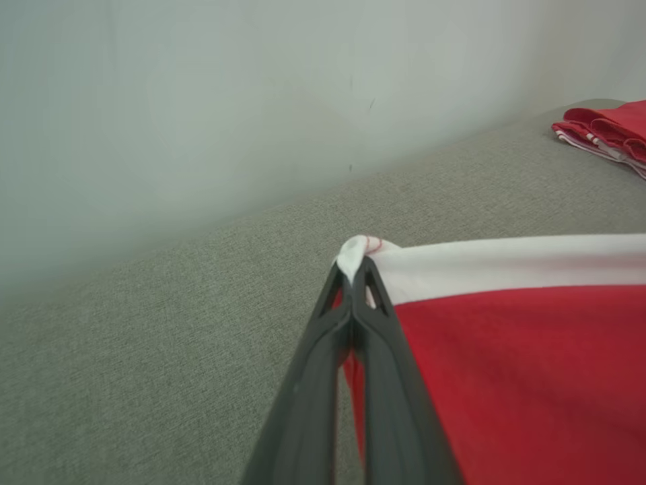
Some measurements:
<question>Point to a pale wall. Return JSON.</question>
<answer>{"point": [120, 102]}</answer>
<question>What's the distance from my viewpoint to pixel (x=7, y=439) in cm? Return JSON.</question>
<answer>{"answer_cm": 16.3}</answer>
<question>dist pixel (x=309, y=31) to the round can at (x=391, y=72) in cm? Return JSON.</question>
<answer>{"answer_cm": null}</answer>
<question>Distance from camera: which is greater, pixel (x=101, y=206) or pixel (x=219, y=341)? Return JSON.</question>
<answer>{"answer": "pixel (x=101, y=206)"}</answer>
